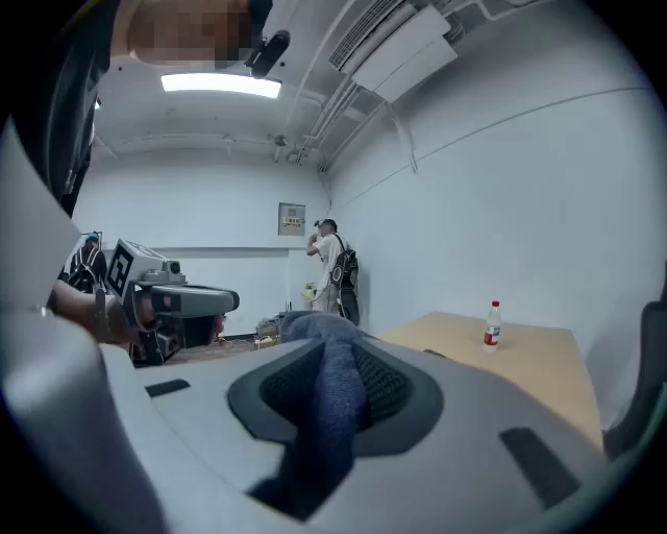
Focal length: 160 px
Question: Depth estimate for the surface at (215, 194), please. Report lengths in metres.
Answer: 2.033

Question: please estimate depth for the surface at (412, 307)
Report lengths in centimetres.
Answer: 142.9

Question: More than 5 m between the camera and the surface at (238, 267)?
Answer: no

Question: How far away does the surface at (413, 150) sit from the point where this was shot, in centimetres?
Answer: 132.0

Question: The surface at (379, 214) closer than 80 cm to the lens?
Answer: no

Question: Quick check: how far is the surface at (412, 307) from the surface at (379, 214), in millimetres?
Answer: 1122

